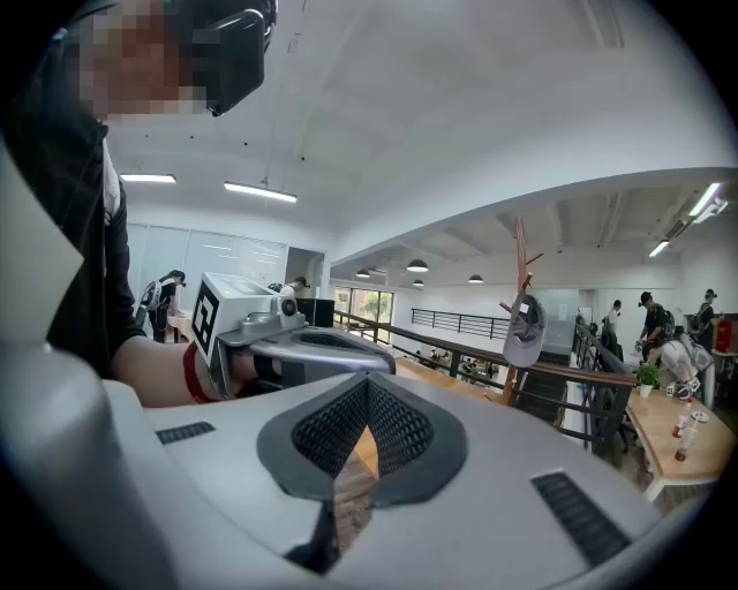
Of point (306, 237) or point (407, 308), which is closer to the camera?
point (306, 237)

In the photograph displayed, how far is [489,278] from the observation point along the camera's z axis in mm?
6039

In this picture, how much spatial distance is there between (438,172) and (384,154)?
4.757ft

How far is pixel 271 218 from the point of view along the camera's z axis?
362.1 cm

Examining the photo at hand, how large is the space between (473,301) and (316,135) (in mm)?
7506

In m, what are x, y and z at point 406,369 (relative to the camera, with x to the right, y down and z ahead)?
(0.335, 0.722, 1.521)

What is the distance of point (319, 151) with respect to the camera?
2.518m

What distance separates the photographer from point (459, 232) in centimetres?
478.5

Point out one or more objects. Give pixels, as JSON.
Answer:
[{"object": "dark railing", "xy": [542, 375]}]

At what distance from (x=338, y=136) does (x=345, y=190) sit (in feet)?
4.796

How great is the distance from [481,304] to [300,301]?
6810 millimetres

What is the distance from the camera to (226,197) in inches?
120.87

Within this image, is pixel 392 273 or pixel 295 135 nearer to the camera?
pixel 295 135

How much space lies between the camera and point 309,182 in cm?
335.5

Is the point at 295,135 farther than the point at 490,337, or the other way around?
the point at 490,337

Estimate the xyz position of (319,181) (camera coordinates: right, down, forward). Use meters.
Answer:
(-1.084, -2.380, 3.324)

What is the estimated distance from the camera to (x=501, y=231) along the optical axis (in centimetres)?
428.5

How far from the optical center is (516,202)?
3.436ft
